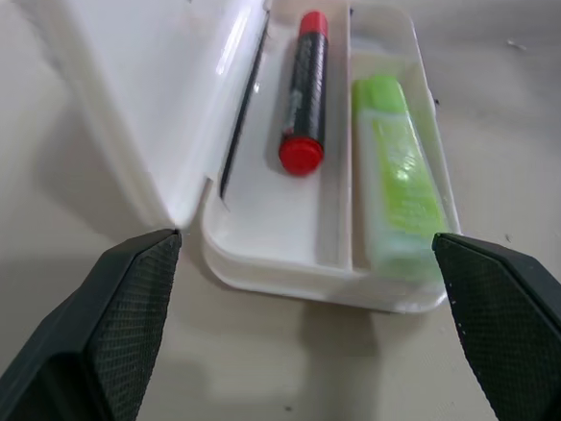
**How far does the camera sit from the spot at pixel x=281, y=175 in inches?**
Somewhere near 6.4 inches.

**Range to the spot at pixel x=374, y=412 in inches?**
Its depth is about 4.5 inches.

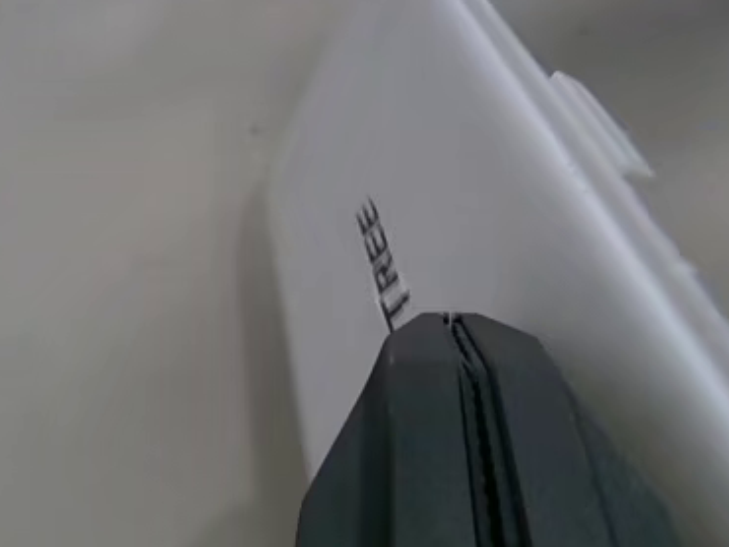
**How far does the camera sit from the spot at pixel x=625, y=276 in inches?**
Somewhere near 3.6 inches.

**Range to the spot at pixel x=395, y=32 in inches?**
Its depth is about 6.0 inches.

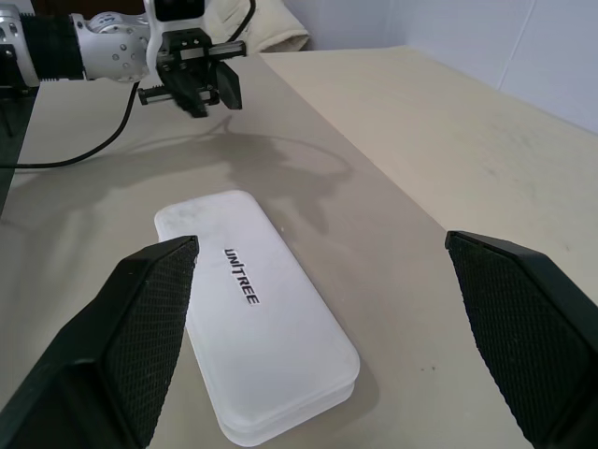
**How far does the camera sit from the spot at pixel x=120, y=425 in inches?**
Somewhere near 2.4 inches.

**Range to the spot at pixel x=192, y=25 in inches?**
Its depth is about 13.2 inches.

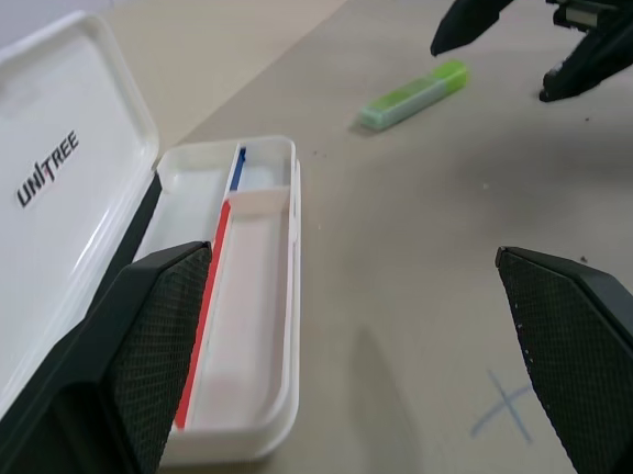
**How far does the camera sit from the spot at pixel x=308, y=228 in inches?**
Somewhere near 10.1 inches.

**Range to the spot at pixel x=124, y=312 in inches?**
Its depth is about 2.6 inches.

